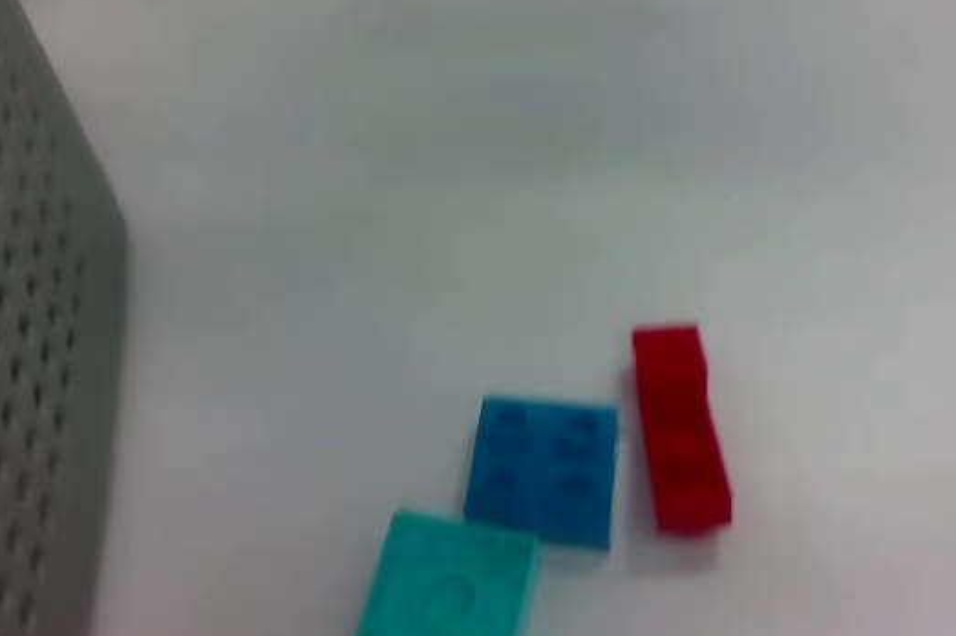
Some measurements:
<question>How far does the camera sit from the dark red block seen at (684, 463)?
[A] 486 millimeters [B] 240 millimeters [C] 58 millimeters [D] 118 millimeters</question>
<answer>B</answer>
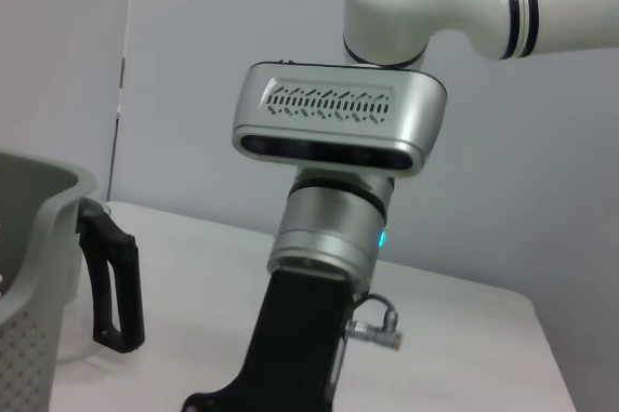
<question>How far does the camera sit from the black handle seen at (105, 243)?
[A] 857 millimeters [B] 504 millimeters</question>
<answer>B</answer>
